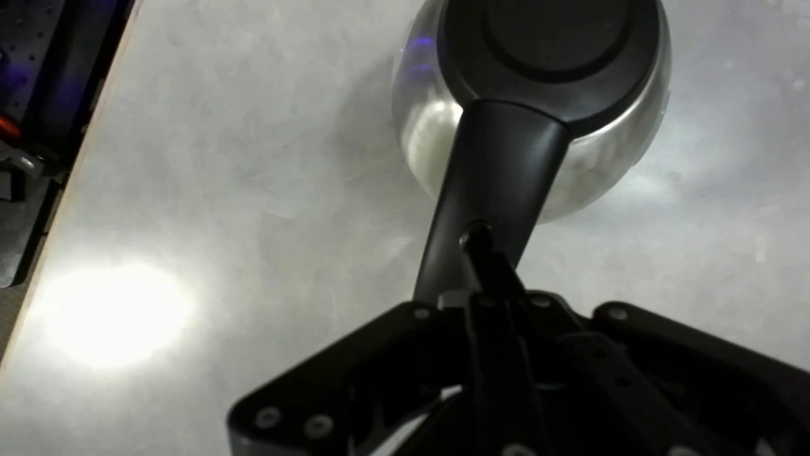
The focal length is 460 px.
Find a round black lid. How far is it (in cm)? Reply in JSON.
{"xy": [555, 56], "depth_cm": 17.6}
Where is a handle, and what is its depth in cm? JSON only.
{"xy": [510, 144], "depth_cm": 17.6}
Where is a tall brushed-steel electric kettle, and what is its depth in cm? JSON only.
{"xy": [533, 76], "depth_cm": 17.7}
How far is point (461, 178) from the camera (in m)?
0.181
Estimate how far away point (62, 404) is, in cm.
47.3
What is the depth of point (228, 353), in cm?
44.3
